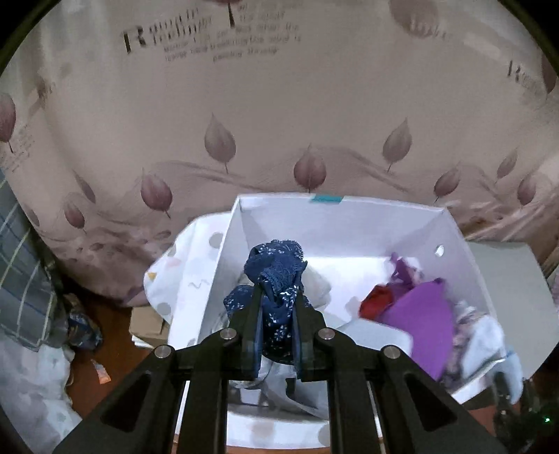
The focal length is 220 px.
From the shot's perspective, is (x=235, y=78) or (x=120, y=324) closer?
(x=235, y=78)

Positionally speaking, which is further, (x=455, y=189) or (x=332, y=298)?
(x=455, y=189)

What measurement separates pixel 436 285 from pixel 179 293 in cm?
33.4

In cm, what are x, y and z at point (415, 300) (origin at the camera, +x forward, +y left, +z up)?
(16.4, -12.5, -5.8)

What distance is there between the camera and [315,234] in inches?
11.76

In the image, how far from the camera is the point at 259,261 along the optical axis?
0.134 metres

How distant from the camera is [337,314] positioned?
0.890ft

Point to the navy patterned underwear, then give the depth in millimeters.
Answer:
(276,276), 118 millimeters

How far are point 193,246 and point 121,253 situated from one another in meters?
0.311

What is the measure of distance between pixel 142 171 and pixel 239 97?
21.5 cm

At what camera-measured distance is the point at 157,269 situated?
0.404 meters

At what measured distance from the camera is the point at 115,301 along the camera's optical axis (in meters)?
0.569

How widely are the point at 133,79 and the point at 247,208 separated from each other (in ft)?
0.885

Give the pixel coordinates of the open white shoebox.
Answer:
(464,258)

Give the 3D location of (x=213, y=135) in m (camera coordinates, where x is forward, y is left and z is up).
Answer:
(0.303, 0.104, 0.161)

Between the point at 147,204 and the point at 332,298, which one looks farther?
the point at 147,204

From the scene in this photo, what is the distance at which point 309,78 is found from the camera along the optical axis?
0.228m

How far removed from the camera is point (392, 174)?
357 millimetres

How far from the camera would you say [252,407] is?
0.586 feet
